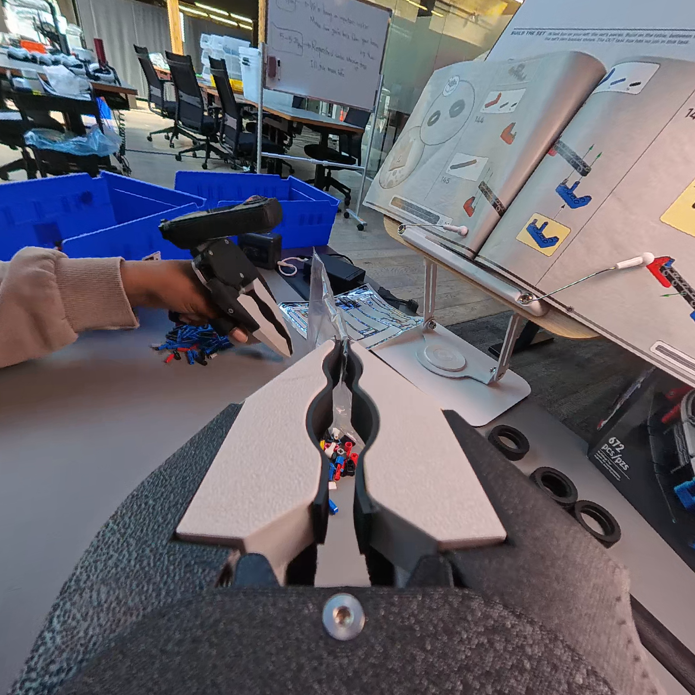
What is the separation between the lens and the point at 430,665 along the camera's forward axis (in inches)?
1.64

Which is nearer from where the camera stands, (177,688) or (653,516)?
(177,688)

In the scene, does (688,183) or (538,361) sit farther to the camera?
(538,361)

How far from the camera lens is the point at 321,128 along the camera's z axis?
3254 mm

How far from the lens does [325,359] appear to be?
4.62 inches

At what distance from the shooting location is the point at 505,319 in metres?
2.32

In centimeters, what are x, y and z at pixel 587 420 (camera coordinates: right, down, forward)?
(111.2, 34.7, 158.9)

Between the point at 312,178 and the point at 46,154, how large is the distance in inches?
105.60

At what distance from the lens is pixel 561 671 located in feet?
0.14

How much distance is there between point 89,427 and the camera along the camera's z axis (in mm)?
323

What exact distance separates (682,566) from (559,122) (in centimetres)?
42.9

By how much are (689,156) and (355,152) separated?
4.04 metres

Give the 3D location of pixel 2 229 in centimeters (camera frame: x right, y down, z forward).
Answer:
(-49.9, -16.8, 51.6)

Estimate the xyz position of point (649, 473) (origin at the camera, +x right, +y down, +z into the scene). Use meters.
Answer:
(0.303, 0.128, 0.340)

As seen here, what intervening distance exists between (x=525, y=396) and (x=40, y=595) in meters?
0.53

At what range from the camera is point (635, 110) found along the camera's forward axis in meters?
0.30

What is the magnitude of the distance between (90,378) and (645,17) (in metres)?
0.64

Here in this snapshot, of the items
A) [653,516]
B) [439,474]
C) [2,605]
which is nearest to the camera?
[439,474]

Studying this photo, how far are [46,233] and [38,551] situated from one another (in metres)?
0.54

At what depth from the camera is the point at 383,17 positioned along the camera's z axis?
2724 millimetres

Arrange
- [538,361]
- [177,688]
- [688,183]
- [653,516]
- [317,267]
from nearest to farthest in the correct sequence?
[177,688] → [317,267] → [688,183] → [653,516] → [538,361]

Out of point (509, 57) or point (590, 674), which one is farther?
point (509, 57)

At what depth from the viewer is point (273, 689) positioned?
0.04 meters
